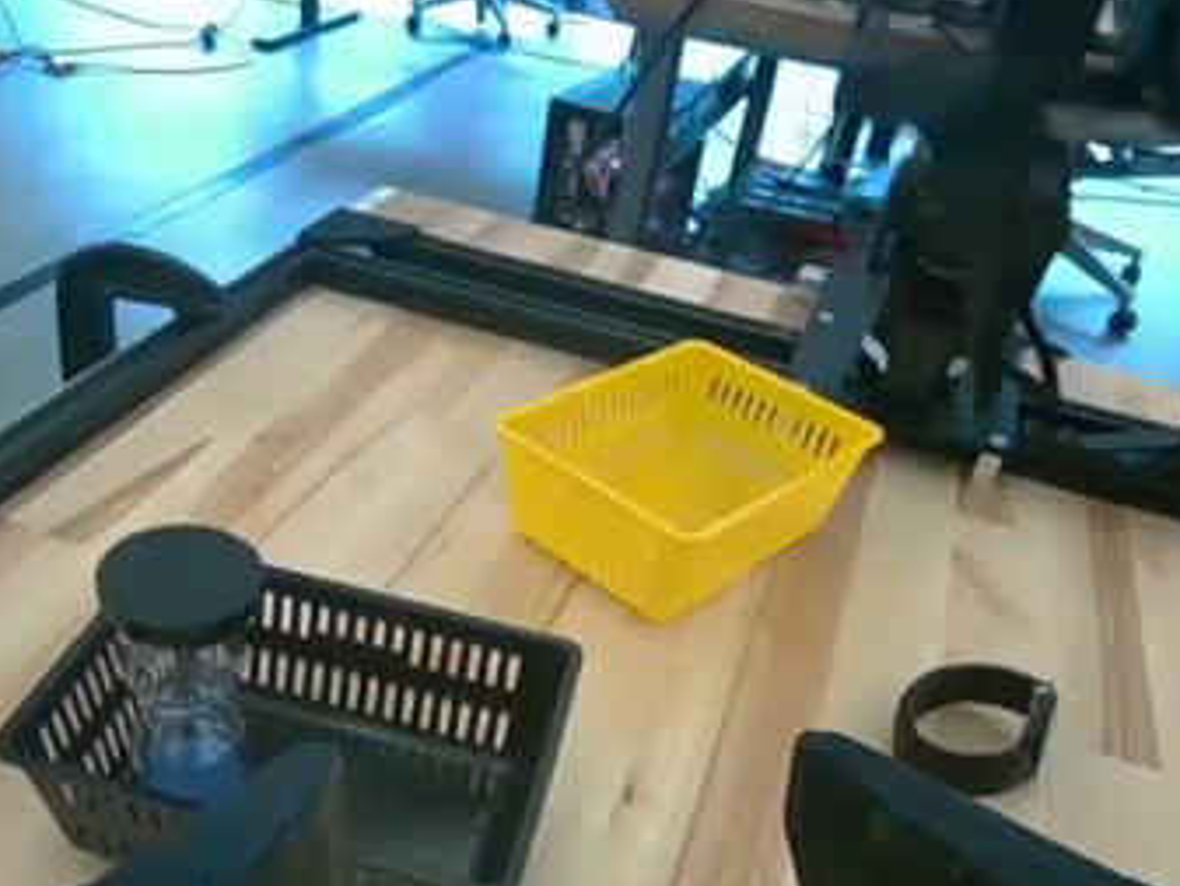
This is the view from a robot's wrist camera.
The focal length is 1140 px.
Prompt: how wide is the dark cap at pixel (x=176, y=572), more than 0.08 m? (Y/N)
Response: N.

Prompt: Would you say the dark cap at pixel (x=176, y=572) or the black basket at pixel (x=386, y=677) is farther from the camera?
Response: The black basket.

